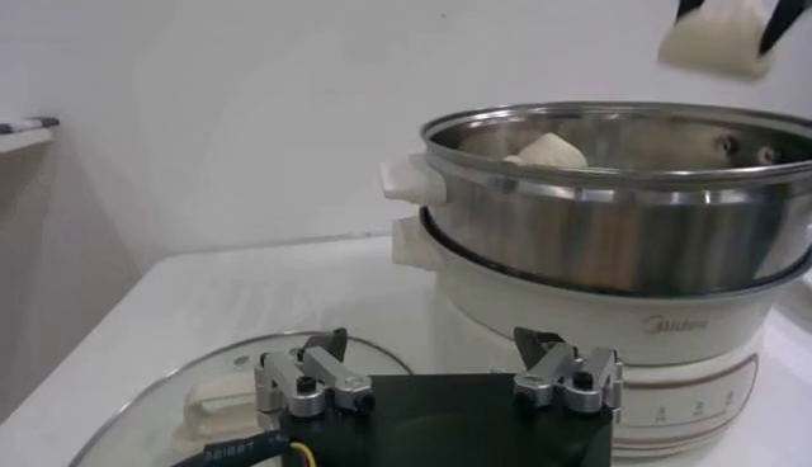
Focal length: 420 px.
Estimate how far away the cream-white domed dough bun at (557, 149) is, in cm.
40.5
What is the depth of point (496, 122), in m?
0.439
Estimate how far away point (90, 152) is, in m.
0.596
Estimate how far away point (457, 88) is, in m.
0.614
